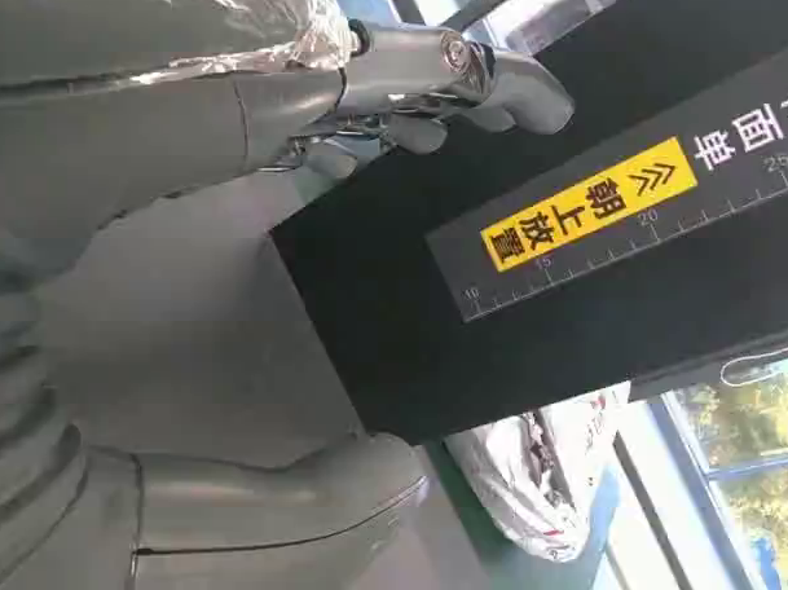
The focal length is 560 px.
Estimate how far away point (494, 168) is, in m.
0.264
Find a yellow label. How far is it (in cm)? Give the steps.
Location: (650, 176)
Edge pixels: (490, 253), (686, 160)
Apparent size = sqrt((686 - 490)^2 + (253 - 160)^2) = 217 px
Physical size: about 9.4 cm
Distance from the camera = focal length * physical size / apparent size = 560 * 9.4 / 217 = 24.3 cm
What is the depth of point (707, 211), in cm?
22.5
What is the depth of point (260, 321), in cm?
30.8
